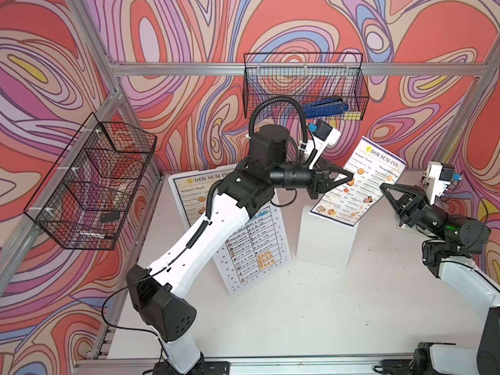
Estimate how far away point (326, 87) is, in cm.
98.0
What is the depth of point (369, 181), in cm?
64.1
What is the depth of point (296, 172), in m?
0.57
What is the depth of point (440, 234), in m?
0.65
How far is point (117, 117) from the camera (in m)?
0.99
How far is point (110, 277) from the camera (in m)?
0.95
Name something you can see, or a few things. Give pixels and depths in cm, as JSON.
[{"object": "yellow item in basket", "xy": [349, 115], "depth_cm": 85.5}]
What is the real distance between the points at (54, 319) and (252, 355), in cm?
50.6
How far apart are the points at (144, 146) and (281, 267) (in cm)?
57.7
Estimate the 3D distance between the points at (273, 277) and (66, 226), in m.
0.58
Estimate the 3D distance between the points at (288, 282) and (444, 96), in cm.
84.0
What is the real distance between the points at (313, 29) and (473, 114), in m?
0.63
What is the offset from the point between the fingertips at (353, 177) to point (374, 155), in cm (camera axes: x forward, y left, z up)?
0.0, -4.4, 4.9
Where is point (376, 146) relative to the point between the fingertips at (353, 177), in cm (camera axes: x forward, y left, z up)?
-0.6, -4.6, 6.6
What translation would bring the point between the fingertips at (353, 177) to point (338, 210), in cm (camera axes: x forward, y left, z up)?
5.9, 2.0, -7.1
